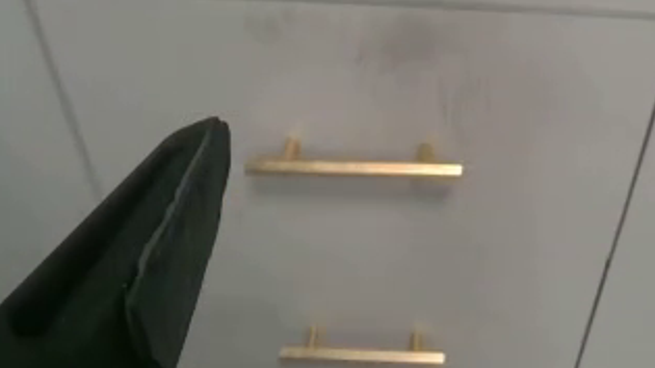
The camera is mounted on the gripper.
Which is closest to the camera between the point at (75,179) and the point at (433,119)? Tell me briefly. Closer: the point at (433,119)
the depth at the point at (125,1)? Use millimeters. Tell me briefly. 441 mm, roughly.
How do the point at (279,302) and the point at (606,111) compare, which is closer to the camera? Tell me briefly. The point at (606,111), I think.
